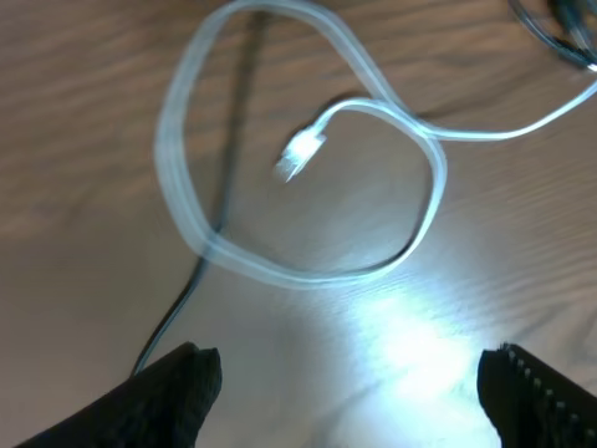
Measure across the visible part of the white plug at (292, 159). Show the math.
Real size ≈ 3.4 cm
Endpoints: (279, 175), (315, 131)
Apparent size = √((315 - 279)² + (175 - 131)²) = 57 px
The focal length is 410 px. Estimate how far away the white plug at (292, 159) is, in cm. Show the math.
Distance from the camera = focal length · real size / apparent size = 410 · 3.4 / 57 = 24.5 cm
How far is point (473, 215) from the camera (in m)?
0.268
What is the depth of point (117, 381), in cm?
26.6
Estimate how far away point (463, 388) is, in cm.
30.2
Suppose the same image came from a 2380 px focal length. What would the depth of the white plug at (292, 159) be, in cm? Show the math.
Distance from the camera = focal length · real size / apparent size = 2380 · 3.4 / 57 = 142.0 cm
